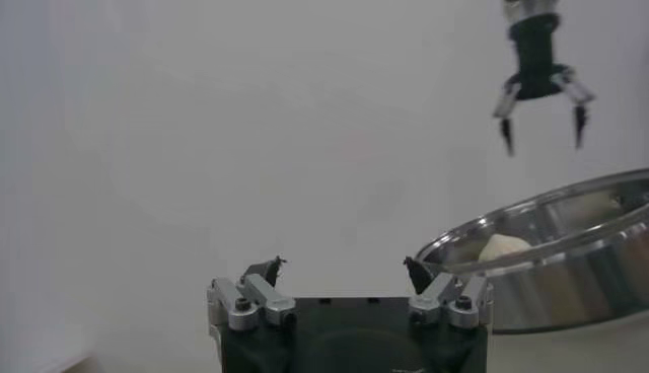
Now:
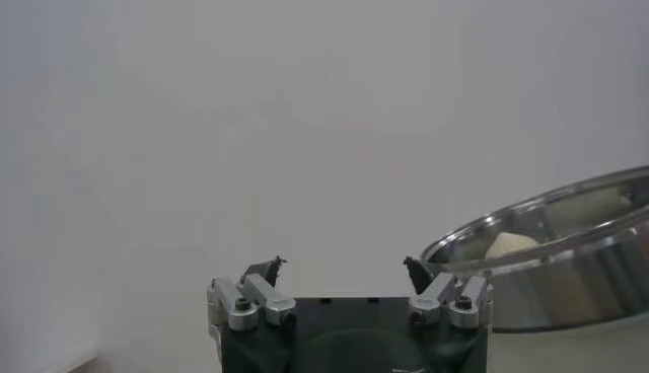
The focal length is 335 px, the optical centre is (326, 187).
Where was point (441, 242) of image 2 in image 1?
[435, 244]
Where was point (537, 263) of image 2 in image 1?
[530, 265]
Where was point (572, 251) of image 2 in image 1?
[564, 254]
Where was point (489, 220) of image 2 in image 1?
[482, 222]
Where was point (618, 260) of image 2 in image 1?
[608, 263]
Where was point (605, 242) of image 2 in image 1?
[596, 245]
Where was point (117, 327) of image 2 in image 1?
[109, 329]
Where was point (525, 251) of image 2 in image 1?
[518, 254]
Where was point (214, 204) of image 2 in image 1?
[208, 204]
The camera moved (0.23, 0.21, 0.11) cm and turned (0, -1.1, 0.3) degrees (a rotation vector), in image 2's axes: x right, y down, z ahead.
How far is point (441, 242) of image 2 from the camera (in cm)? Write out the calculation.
Same point in image 1: (435, 244)
Lens distortion: small
Corrected for the turn = (435, 244) rotated by (0, 1.1, -0.3) degrees = (442, 244)
Shift in y = 244 - 242 = 2 px, too small to triangulate
Estimated depth ~ 48.9 cm
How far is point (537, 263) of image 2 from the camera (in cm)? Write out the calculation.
Same point in image 1: (530, 265)
Lens distortion: small
Corrected for the turn = (530, 265) rotated by (0, 1.1, -0.3) degrees = (539, 265)
Shift in x = 539 - 537 = 2 px, too small to triangulate
Estimated depth ~ 28.0 cm
